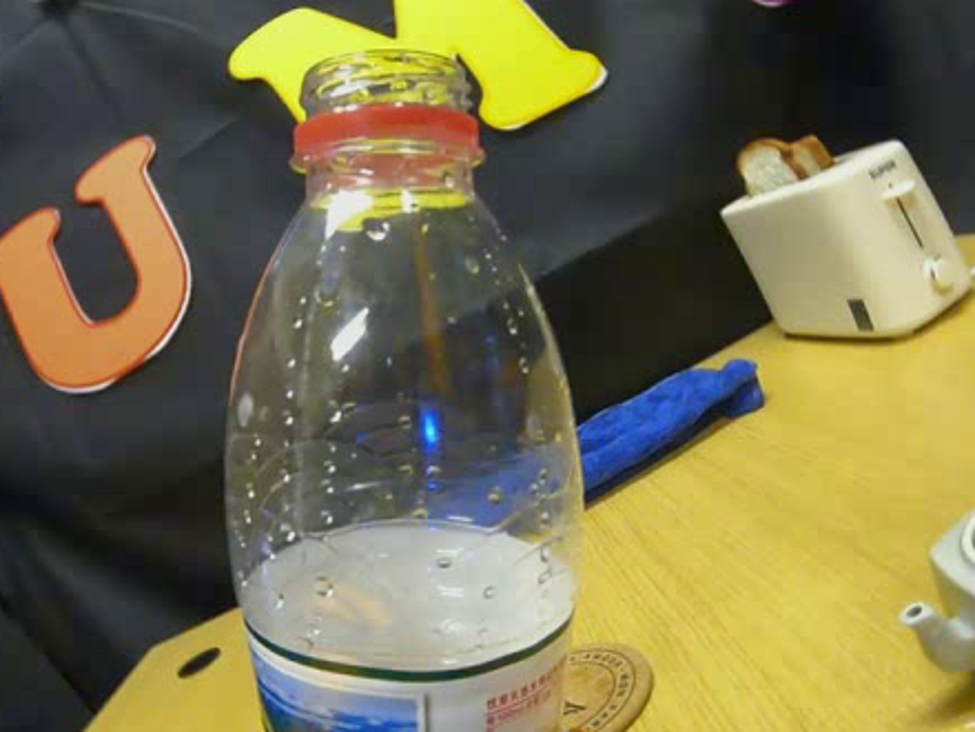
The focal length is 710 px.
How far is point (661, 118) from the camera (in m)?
0.592
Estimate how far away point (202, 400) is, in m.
0.726
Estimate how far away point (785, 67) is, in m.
0.576
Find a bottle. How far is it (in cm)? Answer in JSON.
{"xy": [399, 529], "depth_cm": 10.5}
